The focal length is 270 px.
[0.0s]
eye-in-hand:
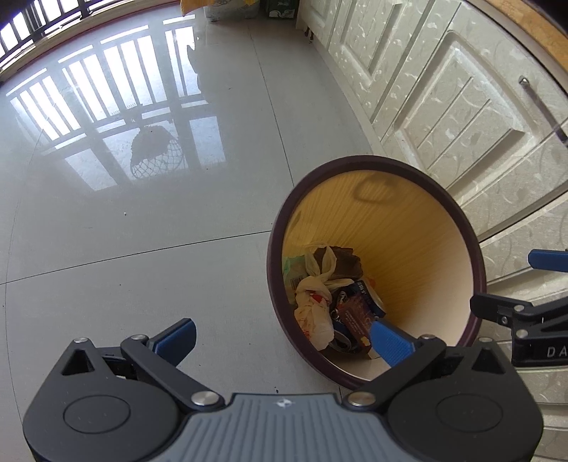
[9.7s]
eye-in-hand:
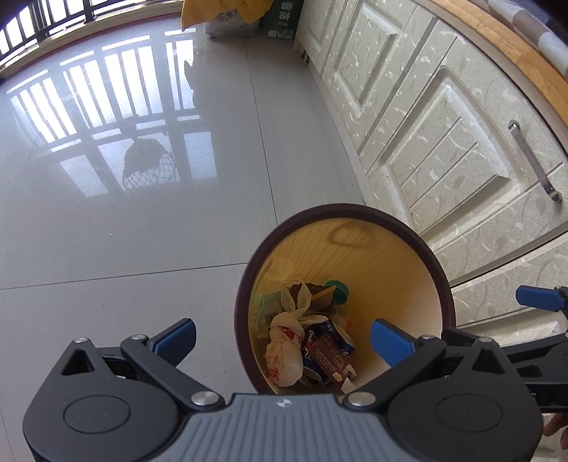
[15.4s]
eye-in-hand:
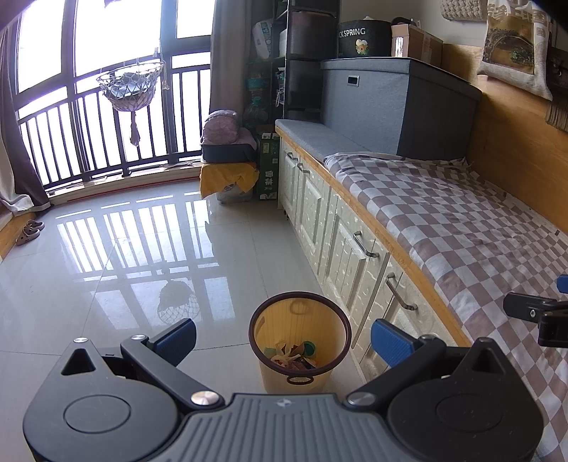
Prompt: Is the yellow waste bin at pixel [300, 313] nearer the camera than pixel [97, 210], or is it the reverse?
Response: the yellow waste bin at pixel [300, 313]

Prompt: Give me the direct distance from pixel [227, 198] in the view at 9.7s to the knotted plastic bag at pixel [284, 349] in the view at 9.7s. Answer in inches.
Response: 13.9 inches

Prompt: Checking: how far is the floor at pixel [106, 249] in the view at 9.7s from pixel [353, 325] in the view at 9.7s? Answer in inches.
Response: 20.5 inches

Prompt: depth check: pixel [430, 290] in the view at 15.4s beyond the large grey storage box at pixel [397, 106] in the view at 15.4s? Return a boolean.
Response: false

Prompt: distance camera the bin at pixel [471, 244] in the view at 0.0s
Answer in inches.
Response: 10.0 inches

